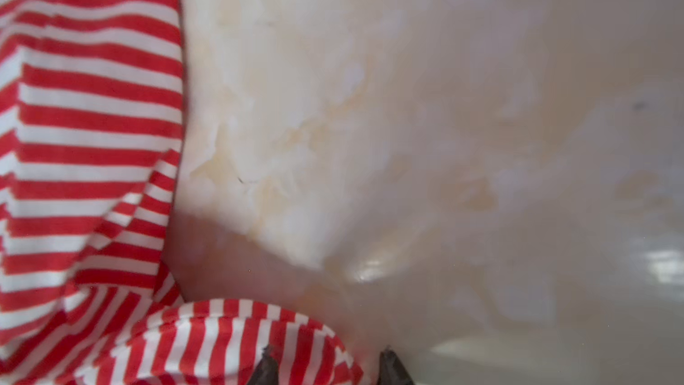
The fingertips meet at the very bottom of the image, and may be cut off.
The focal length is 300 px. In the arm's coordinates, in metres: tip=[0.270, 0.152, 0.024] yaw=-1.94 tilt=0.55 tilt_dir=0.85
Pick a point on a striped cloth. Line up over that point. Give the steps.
Striped cloth: pixel (45, 51)
Going straight down, the gripper lands at: (337, 352)
Gap right in the image: about -0.081 m
Gap up in the image: about 0.089 m
Image right, in the arm's axes = (cos(yaw), sin(yaw)) = (cos(-1.94), sin(-1.94)) = (-0.361, -0.933)
Image up, in the arm's axes = (-sin(yaw), cos(yaw)) = (0.933, -0.361)
Move = gap right * image right + gap up * image up = -0.081 * (-0.361, -0.933) + 0.089 * (0.933, -0.361) = (0.112, 0.043) m
Goal = tip + move = (0.270, 0.152) + (0.112, 0.043) = (0.382, 0.195) m
Distance to move = sqrt(0.112^2 + 0.043^2) = 0.120 m
Lined up before the move (within 0.02 m)? 0.120 >= 0.02, so no
